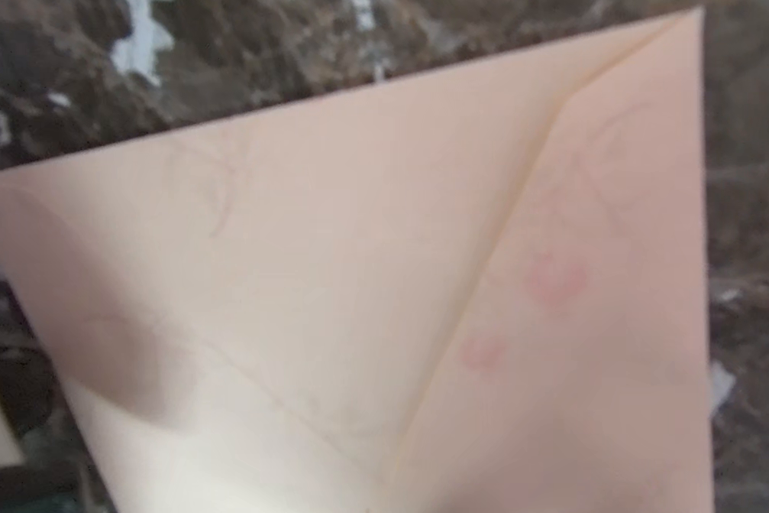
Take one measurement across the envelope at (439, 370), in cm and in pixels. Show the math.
Actual size ≈ 11.1 cm
Edge pixels: (61, 381), (707, 363)
Size in pixels = √((707 - 61)² + (381 - 363)²) = 646 px
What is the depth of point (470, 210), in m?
0.073
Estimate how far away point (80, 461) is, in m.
0.102
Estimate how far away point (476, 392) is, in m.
0.081
